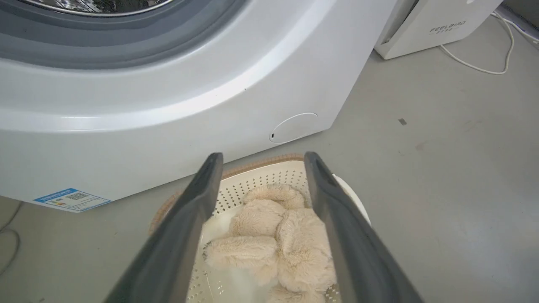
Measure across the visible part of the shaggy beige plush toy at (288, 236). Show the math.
Physical size: about 13.4 cm
Endpoints: (259, 283), (306, 208)
Size in the image = sqrt((306 - 259)^2 + (283 - 208)^2) = 89 px
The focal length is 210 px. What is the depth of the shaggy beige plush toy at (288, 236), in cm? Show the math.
Distance = focal length * physical size / size in the image = 210 * 13.4 / 89 = 31.6 cm
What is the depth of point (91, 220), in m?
0.444
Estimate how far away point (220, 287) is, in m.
0.379
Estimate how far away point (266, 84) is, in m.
0.294
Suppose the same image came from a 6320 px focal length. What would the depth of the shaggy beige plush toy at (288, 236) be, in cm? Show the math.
Distance = focal length * physical size / size in the image = 6320 * 13.4 / 89 = 951.6 cm
